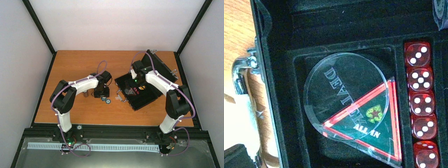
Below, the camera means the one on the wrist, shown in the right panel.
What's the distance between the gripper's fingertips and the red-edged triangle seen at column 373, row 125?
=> About 70 mm.
